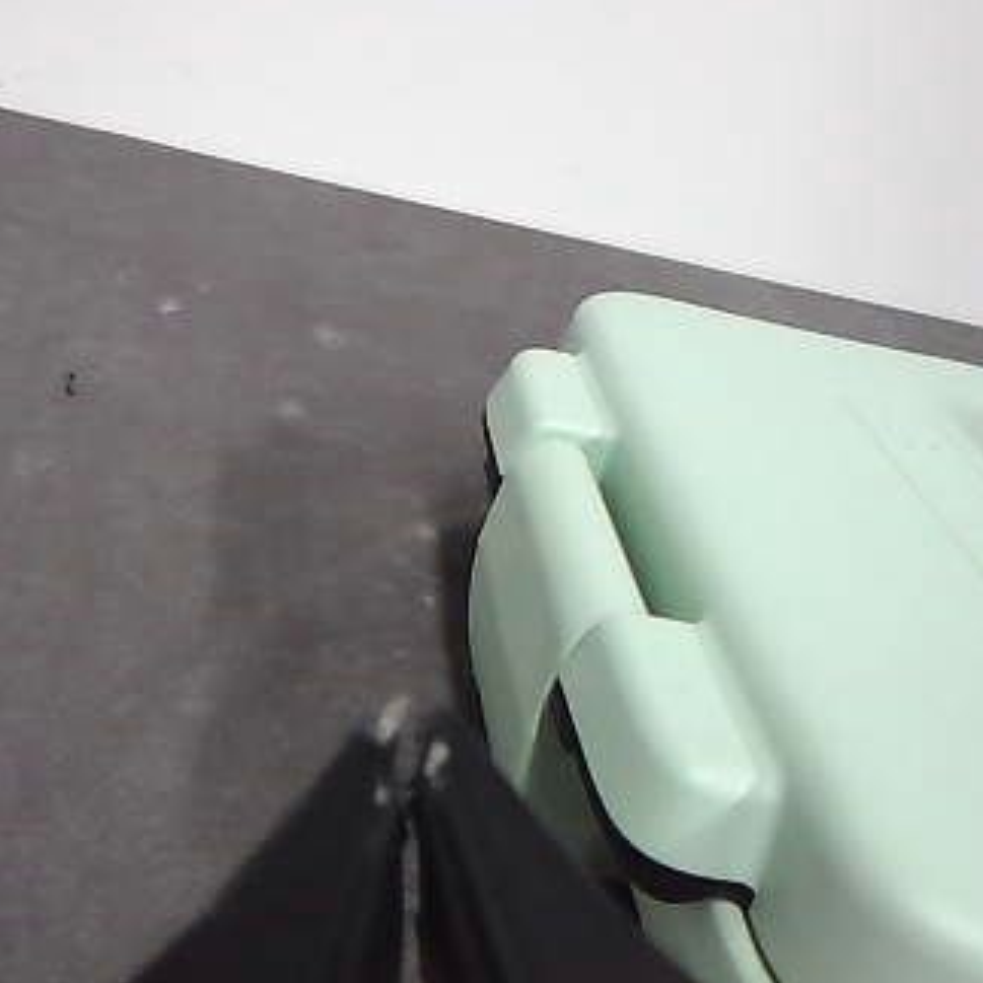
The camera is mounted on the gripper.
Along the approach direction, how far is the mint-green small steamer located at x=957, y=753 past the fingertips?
104 mm
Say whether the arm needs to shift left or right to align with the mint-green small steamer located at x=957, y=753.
right
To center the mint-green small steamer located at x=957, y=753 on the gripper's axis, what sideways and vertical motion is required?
right: 95 mm, down: 68 mm
